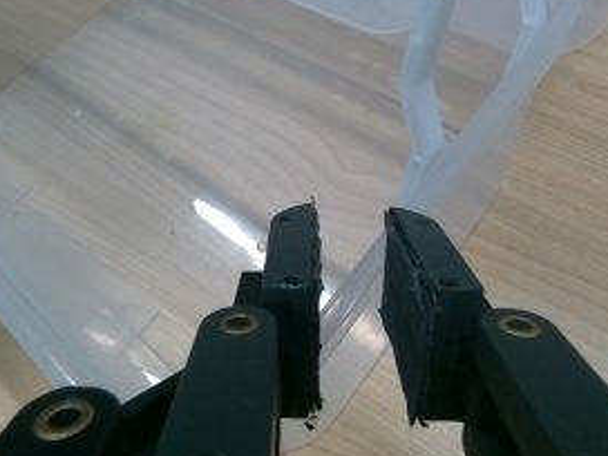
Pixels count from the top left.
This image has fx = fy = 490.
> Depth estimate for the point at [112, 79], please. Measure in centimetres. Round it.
31
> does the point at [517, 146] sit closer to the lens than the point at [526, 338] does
No.
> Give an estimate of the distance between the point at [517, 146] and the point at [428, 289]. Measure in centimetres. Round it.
18
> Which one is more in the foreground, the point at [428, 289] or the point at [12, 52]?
point at [428, 289]
